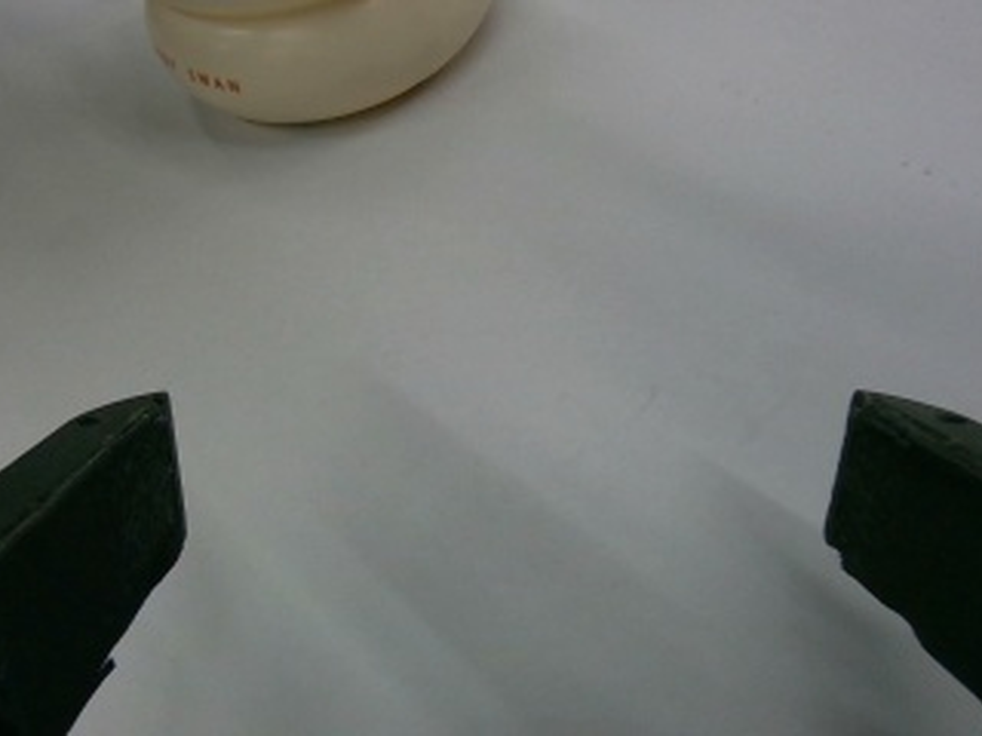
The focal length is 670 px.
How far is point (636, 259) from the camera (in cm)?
14.6
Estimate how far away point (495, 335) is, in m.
0.14
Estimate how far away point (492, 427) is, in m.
0.13
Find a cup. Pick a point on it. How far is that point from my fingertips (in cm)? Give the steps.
Where the fingertips would meet: pixel (493, 406), depth: about 11.2 cm
Cup: pixel (314, 53), depth: about 16.2 cm
Ahead = object depth - fingertip depth = 16.2 - 11.2 = 5.0 cm
Right of the fingertips: about -4.0 cm
Down from the fingertips: about -8.3 cm
Straight-line distance = sqrt(ahead^2 + right^2 + down^2) = sqrt(5.0^2 + (-4.0)^2 + (-8.3)^2) = 10.5 cm
